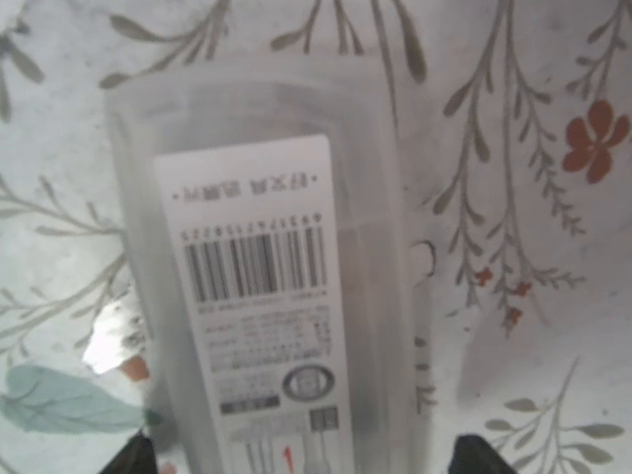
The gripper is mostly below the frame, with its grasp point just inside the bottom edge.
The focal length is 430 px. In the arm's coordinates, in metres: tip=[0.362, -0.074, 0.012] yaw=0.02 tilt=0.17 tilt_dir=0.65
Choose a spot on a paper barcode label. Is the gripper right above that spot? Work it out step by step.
Paper barcode label: at (249, 196)
Where the gripper would land: (314, 436)
Offset right in the image ≈ -0.011 m
Offset up in the image ≈ 0.056 m
Image right, in the arm's axes = (cos(yaw), sin(yaw)) = (cos(0.02), sin(0.02)) = (1.000, 0.020)
Image up, in the arm's axes = (-sin(yaw), cos(yaw)) = (-0.020, 1.000)
Move = offset right × image right + offset up × image up = -0.011 × (1.000, 0.020) + 0.056 × (-0.020, 1.000) = (-0.012, 0.056) m
New position = tip + move = (0.362, -0.074) + (-0.012, 0.056) = (0.350, -0.018) m
Distance to move = √((-0.012)² + 0.056²) = 0.057 m
Lined up (within 0.02 m)? 0.057 ≥ 0.02, so no
